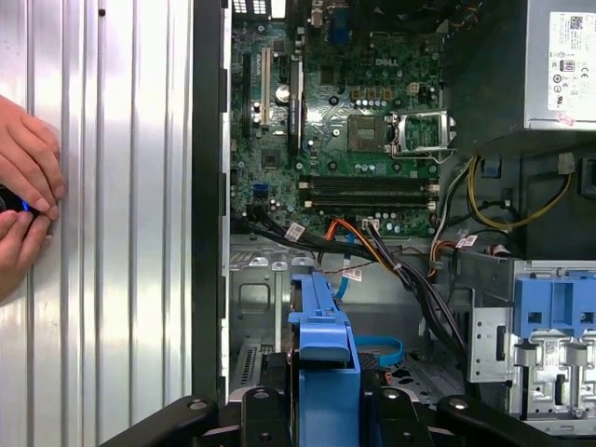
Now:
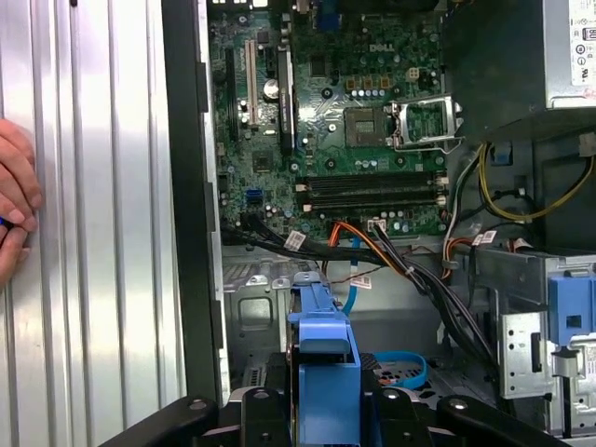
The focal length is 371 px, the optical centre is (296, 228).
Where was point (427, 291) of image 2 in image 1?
[412, 287]
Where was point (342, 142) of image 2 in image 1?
[344, 147]
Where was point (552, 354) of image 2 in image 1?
[515, 346]
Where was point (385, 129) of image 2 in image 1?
[384, 137]
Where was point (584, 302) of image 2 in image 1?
[545, 301]
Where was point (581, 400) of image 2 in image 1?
[538, 389]
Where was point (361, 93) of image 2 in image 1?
[365, 103]
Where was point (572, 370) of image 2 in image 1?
[531, 360]
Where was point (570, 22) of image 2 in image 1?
[549, 54]
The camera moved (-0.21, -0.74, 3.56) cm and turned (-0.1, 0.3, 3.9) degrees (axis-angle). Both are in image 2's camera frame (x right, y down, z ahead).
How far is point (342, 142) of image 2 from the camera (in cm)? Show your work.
Same point in image 1: (344, 147)
Lens distortion: small
With the camera's turn undone = (344, 147) rotated by (0.1, -0.3, -3.9) degrees = (336, 143)
Disparity in x = 336 - 342 = -6 px, too small to triangulate
Depth by eye ≈ 39.6 cm
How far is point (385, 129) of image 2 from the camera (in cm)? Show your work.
Same point in image 1: (384, 137)
Lens distortion: small
With the camera's turn undone = (384, 137) rotated by (0.1, -0.3, -3.9) degrees = (376, 131)
Disparity in x = 376 - 385 = -9 px, too small to triangulate
Depth by eye ≈ 39.7 cm
